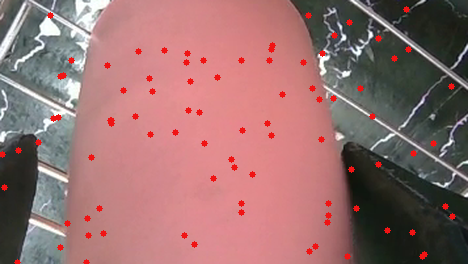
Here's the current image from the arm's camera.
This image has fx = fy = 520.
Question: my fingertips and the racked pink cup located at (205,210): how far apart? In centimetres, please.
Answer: roughly 5.4 centimeters

